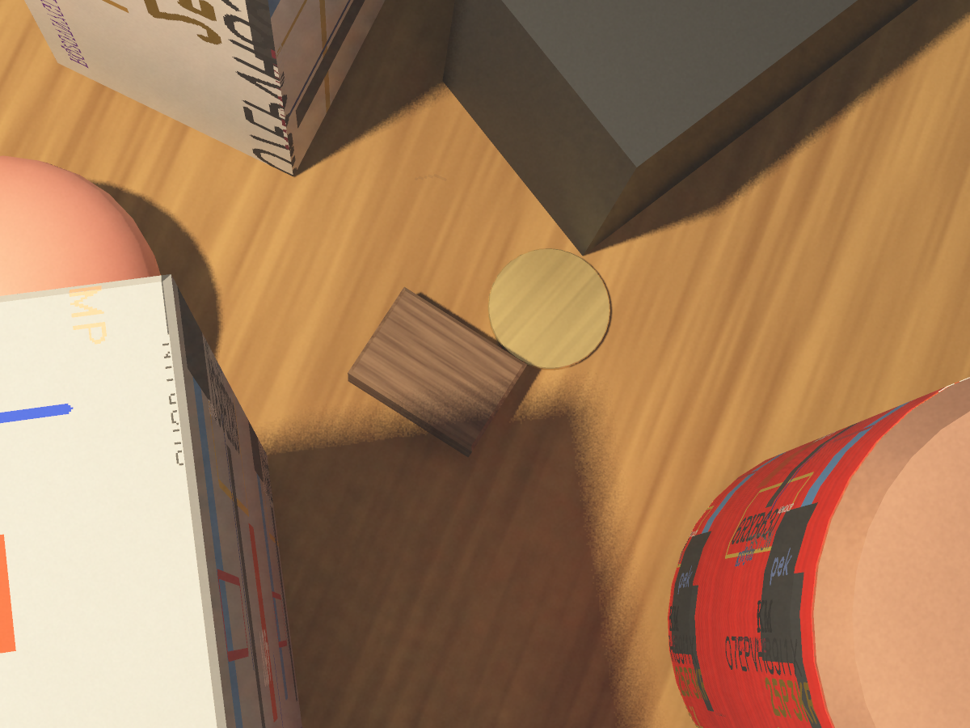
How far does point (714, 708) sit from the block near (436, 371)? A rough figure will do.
82 millimetres
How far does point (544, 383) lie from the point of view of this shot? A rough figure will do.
322 millimetres
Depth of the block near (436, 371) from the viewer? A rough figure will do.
309 millimetres
